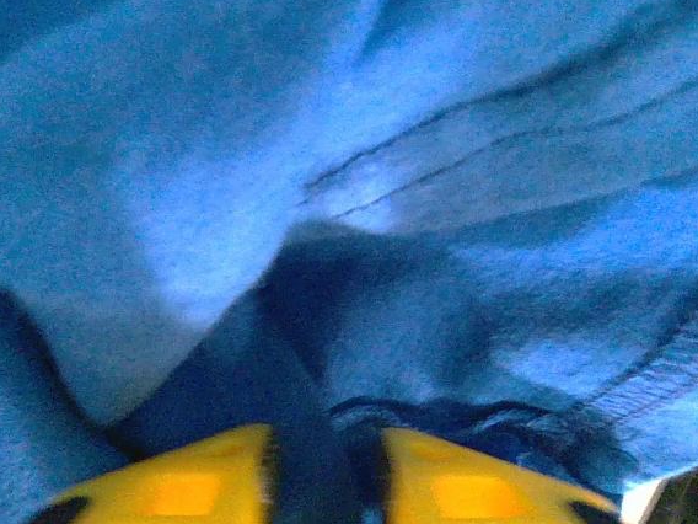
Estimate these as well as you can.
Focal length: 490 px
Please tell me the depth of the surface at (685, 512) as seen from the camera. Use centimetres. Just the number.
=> 30.4
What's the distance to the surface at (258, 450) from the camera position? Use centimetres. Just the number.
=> 7.8
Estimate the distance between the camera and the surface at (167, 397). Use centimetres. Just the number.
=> 9.2
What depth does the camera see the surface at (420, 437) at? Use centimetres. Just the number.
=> 8.4
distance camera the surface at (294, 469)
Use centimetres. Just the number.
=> 8.4
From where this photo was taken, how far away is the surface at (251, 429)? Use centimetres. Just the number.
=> 8.5
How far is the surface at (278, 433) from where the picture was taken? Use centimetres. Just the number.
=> 8.9
